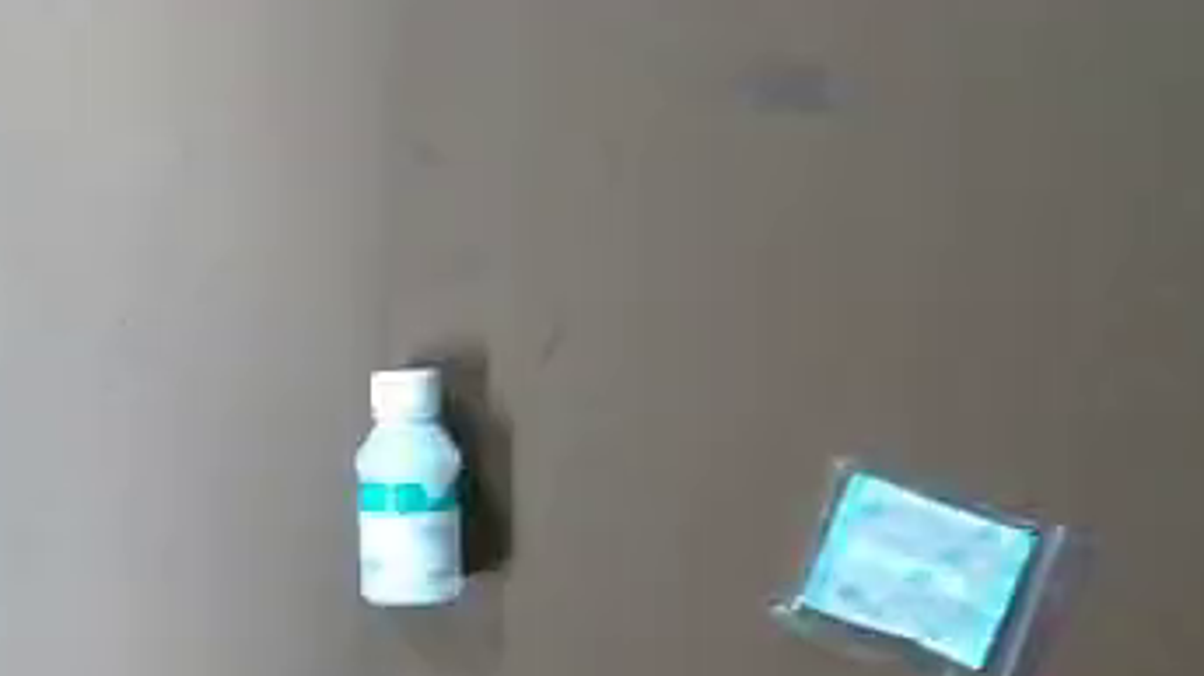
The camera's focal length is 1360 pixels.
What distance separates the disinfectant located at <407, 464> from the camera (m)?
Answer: 0.58
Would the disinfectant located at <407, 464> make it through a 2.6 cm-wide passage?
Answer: no
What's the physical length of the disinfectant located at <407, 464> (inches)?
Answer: 4
